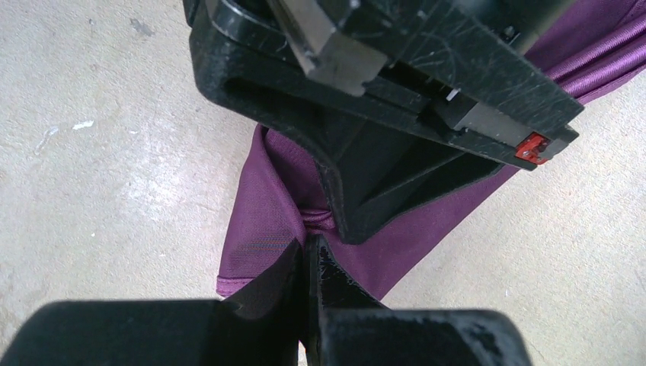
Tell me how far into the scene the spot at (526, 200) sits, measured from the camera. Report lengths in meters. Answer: 0.175 m
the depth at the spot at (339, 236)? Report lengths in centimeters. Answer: 15.1 cm
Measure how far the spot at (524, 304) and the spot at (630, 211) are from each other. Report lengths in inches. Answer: 3.0 in
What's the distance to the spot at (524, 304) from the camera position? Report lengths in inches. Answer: 7.5 in
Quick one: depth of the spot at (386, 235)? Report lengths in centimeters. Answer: 16.4 cm
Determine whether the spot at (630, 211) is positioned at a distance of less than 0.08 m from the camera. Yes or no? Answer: no
